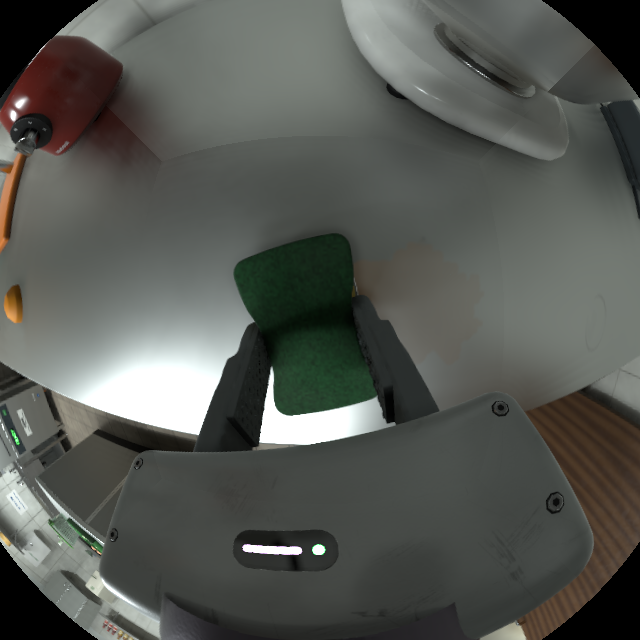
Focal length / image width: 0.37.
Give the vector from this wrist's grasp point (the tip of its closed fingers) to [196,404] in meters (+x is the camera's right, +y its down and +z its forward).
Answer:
(-0.097, 0.073, 0.024)

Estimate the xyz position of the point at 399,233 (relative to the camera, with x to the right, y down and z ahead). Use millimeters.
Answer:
(52, -57, 142)

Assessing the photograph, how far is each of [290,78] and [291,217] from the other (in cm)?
13.7

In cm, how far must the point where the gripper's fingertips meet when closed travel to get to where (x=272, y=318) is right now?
3.1

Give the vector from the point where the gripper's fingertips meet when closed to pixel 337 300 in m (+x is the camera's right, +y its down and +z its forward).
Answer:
(0.015, -0.008, -0.028)

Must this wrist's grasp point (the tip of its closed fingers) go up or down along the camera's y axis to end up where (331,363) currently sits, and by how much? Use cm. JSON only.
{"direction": "down", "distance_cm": 2.5}

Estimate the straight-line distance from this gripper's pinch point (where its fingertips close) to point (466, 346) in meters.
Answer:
0.119

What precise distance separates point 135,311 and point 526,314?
1.101 feet

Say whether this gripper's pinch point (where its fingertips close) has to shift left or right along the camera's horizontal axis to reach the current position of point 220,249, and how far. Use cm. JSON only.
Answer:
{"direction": "left", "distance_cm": 6.2}

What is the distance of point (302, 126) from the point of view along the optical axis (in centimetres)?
13.0

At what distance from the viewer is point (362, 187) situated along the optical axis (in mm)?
137

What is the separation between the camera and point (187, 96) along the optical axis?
0.123 m

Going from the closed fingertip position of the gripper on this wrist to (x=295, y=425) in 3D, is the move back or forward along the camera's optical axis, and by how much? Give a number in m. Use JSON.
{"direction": "forward", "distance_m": 0.022}

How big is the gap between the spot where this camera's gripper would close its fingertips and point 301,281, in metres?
0.033

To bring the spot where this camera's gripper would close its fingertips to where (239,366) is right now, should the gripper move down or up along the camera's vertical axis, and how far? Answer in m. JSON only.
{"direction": "down", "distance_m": 0.022}

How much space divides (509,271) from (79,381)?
1.560 ft

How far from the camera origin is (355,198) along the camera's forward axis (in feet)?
0.456

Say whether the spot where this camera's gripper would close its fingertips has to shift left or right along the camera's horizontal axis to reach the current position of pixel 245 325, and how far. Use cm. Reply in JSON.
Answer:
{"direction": "left", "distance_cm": 4.5}

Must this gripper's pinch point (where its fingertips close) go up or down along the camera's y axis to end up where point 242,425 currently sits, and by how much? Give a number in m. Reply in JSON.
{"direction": "down", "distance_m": 0.041}

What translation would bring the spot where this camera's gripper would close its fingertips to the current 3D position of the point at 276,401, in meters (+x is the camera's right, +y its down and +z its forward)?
(-0.019, 0.049, -0.016)
